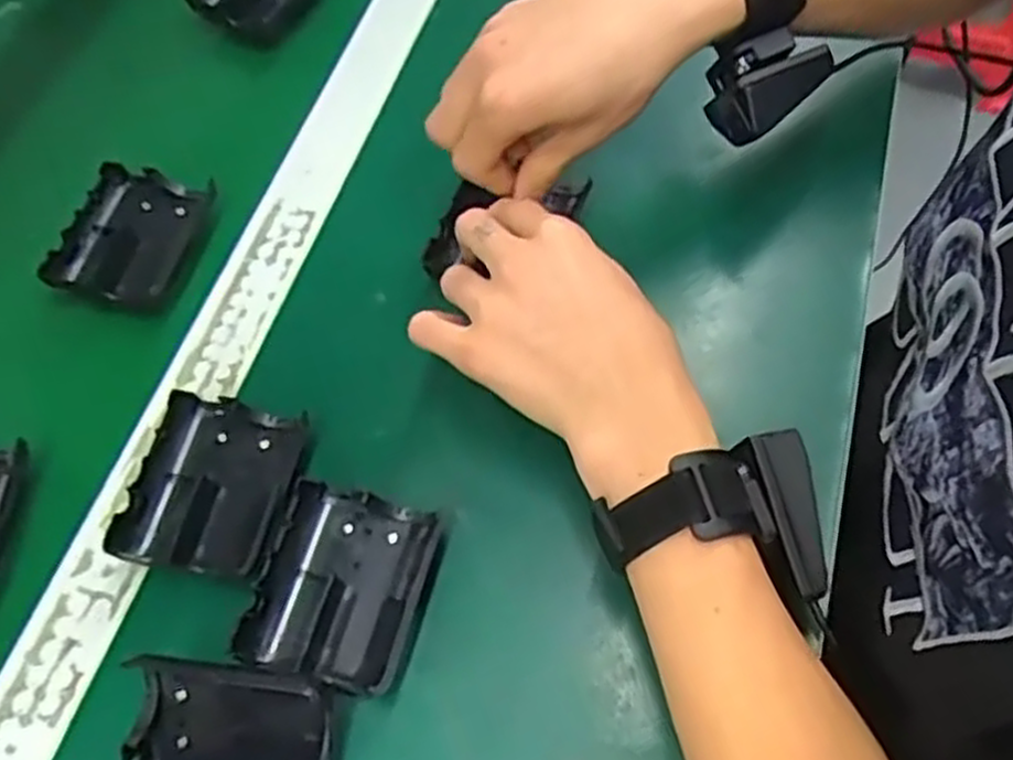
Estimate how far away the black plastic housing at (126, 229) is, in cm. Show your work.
Endpoints: (166, 177), (94, 304)
Real span: about 8.0 cm
Span in the image = sqrt((166 - 94)^2 + (304 - 177)^2) = 146 px
Focal length: about 880 px
Distance from the camera = focal length * real span / span in the image = 880 * 8.0 / 146 = 48.2 cm
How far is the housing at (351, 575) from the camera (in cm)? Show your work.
Endpoints: (372, 494), (310, 679)
Real span: about 8.3 cm
Span in the image = sqrt((372 - 310)^2 + (679 - 494)^2) = 195 px
Distance from the camera = focal length * real span / span in the image = 880 * 8.3 / 195 = 37.5 cm
